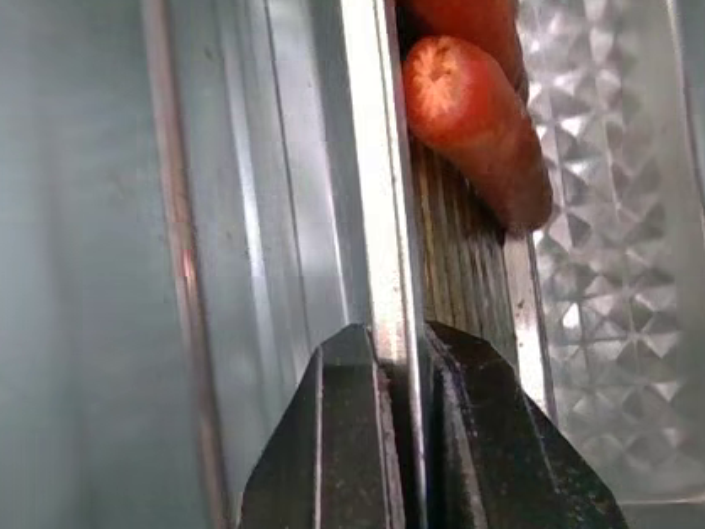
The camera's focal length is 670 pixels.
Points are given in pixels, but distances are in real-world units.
Straight-line distance, the spot at (x=613, y=201) to the spot at (x=631, y=241): 1.5 centimeters.
Relative to the camera, the spot at (x=613, y=201) sits at a depth of 23.0 centimeters.
When the spot at (x=294, y=496) and the spot at (x=592, y=304) are compared by distance to the camera, the closer is the spot at (x=294, y=496).
